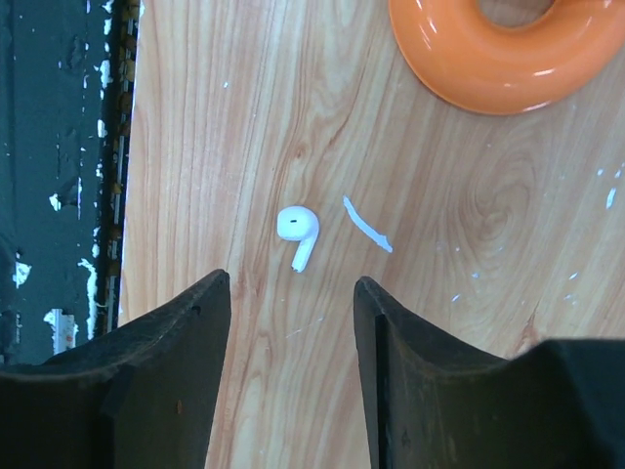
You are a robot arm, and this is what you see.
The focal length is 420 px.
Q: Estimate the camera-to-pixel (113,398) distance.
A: 59 mm
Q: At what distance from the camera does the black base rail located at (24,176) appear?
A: 189 mm
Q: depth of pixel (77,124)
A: 181 mm
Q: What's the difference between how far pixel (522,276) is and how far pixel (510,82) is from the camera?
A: 39 mm
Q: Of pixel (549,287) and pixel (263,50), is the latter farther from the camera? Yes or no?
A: no
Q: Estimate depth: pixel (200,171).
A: 185 mm
